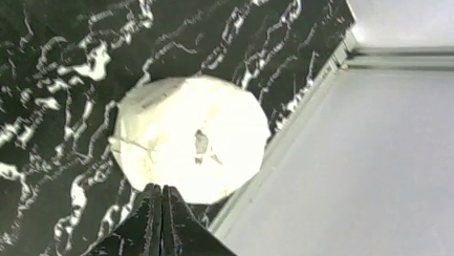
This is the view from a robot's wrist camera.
### How far forward, along the gripper's axis, is the white roll @ <191, 137> from the tips of the jaws? [inches] A rough figure will do. Return JSON.
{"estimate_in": 7}

### How big is the sideways gap from the hand to the white roll @ <191, 137>, and which way? [inches] A rough figure will do. Return JSON. Positive means right.
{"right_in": 1}

